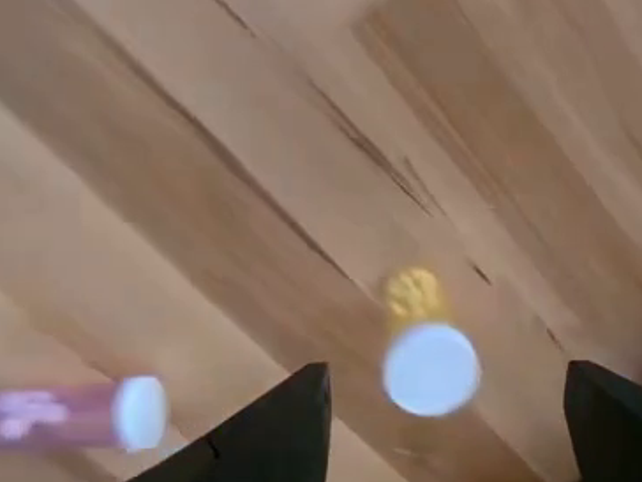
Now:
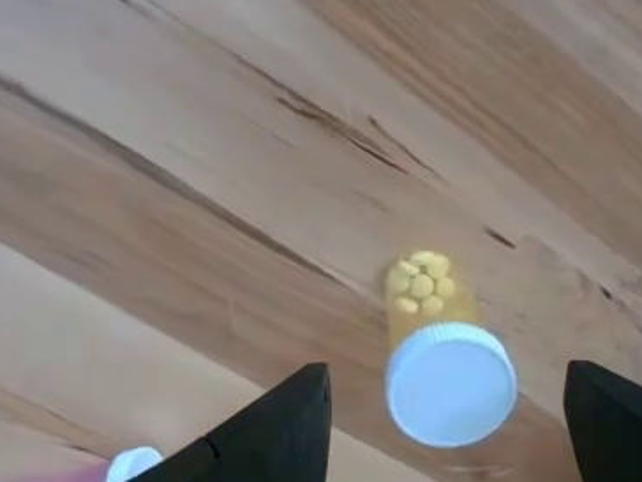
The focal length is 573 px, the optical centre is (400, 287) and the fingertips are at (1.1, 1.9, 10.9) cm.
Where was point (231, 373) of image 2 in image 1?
[241, 332]
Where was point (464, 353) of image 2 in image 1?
[448, 348]
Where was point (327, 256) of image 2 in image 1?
[345, 256]
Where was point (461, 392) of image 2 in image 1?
[438, 375]
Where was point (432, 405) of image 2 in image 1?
[417, 380]
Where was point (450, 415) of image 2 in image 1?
[426, 390]
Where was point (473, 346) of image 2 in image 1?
[458, 346]
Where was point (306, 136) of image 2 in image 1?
[353, 161]
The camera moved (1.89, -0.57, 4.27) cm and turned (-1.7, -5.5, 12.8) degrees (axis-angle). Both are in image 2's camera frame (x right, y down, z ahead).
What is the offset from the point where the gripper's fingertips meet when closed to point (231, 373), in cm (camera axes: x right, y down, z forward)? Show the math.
In image 1: (241, 332)
Lens distortion: small
Without the rotation = (241, 332) rotated by (1.7, 5.5, -12.8) degrees = (310, 342)
Shift in x = 310 - 231 = 79 px
Pixels from centre = 310 - 400 = -90 px
Depth = (focal length * move right - pixels from centre * move ahead) / shift = (573 * 1.89 - (-90) * 4.27) / 79 = (1082.97 - (-384.3)) / 79 = 1467.27 / 79 = 18.6 cm
Right of the camera = (x - centre x) * depth / focal length = (231 - 400) * 18.6 / 573 = -5.5 cm
Down from the camera = (y - centre y) * depth / focal length = (373 - 287) * 18.6 / 573 = 2.8 cm
Offset = (right, down, depth) - fingertips = (-5.5, 2.8, 18.6) - (1.1, 1.9, 10.9) = (-6.6, 0.9, 7.7) cm
Between the fingers? no
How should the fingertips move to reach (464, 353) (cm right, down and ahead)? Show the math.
In image 1: (448, 348)
Lens distortion: small
Without the rotation = (448, 348) rotated by (1.7, 5.5, -12.8) degrees = (514, 313)
Shift in x = 514 - 464 = 50 px
Pixels from centre = 514 - 400 = 114 px
Depth = (focal length * move right - pixels from centre * move ahead) / shift = (573 * 1.89 - 114 * 4.27) / 50 = (1082.97 - 486.78) / 50 = 596.19 / 50 = 11.9 cm
Right of the camera = (x - centre x) * depth / focal length = (464 - 400) * 11.9 / 573 = 1.3 cm
Down from the camera = (y - centre y) * depth / focal length = (353 - 287) * 11.9 / 573 = 1.4 cm
Offset = (right, down, depth) - fingertips = (1.3, 1.4, 11.9) - (1.1, 1.9, 10.9) = (0.2, -0.5, 1.0) cm
Between the fingers? maybe
